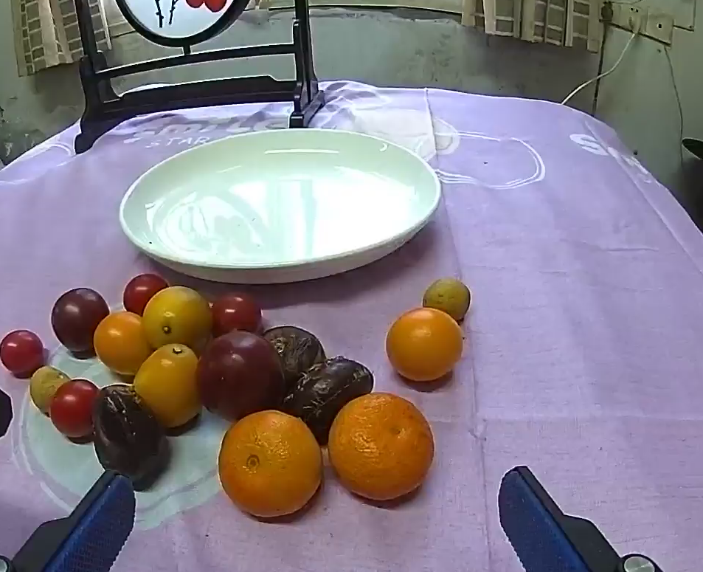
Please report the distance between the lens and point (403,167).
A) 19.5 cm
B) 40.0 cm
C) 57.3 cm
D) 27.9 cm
B) 40.0 cm
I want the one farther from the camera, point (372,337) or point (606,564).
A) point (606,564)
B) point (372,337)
B) point (372,337)
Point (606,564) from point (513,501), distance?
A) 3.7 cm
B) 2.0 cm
A) 3.7 cm
